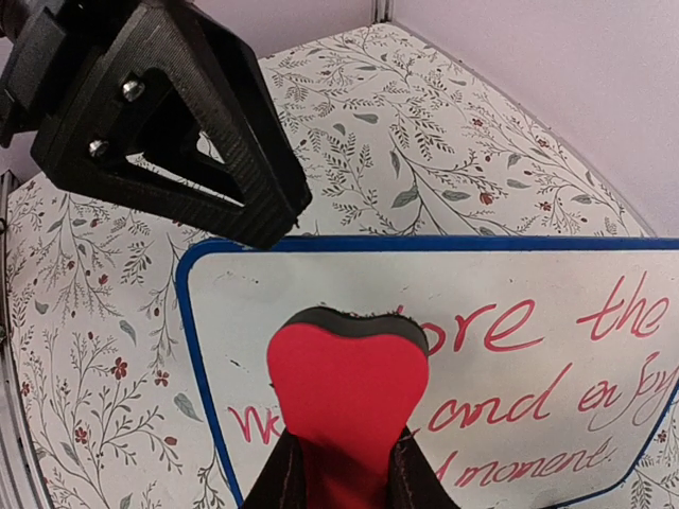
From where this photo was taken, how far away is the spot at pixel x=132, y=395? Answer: 260 millimetres
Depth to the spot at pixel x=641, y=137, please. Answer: 319 millimetres
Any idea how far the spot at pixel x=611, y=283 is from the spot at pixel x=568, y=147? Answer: 365 millimetres
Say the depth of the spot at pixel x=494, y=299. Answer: 141 millimetres
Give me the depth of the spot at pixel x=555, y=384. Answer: 152 millimetres
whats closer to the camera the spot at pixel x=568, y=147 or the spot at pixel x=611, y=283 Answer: the spot at pixel x=611, y=283
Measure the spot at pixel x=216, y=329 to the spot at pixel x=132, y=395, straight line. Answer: 193 millimetres
